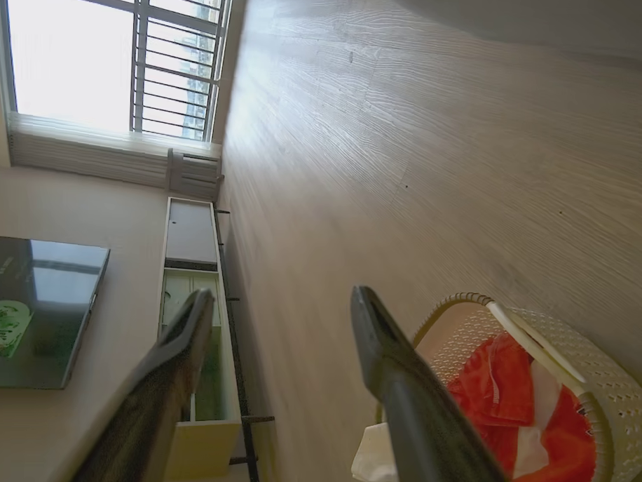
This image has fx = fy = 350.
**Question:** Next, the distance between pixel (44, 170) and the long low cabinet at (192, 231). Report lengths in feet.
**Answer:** 7.1 feet.

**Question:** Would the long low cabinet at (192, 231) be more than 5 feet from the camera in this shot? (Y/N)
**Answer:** Y.

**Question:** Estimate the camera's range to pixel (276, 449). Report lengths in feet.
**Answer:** 4.6 feet.

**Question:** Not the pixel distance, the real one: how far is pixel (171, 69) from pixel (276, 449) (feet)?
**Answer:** 11.8 feet.

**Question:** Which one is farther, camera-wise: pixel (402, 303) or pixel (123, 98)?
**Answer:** Pixel (123, 98).

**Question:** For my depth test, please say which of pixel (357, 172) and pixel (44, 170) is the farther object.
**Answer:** Pixel (44, 170).

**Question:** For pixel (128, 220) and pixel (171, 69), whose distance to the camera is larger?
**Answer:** Pixel (171, 69).

